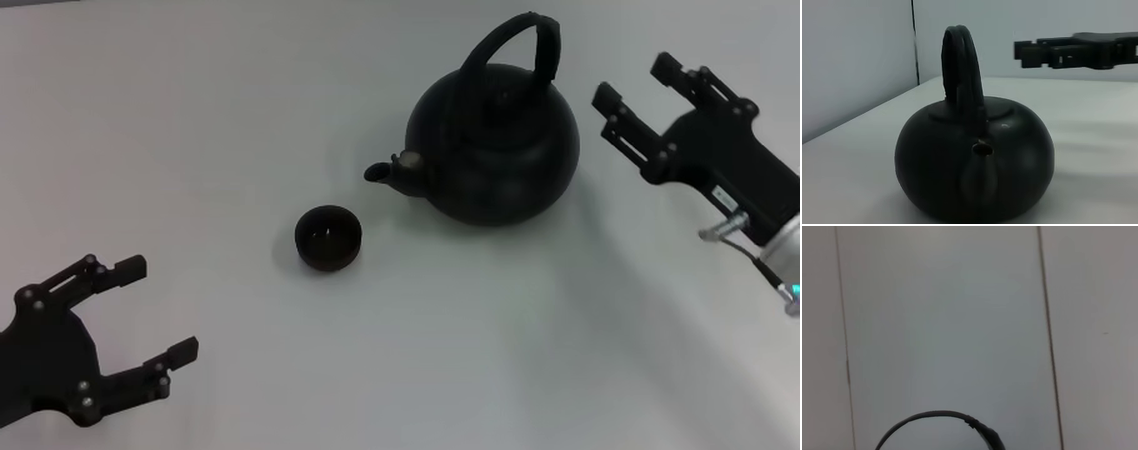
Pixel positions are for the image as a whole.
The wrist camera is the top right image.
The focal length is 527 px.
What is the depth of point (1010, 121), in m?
0.409
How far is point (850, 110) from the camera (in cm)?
78.5
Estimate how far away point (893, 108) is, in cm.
79.6
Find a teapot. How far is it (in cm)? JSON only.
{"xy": [975, 168], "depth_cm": 37.7}
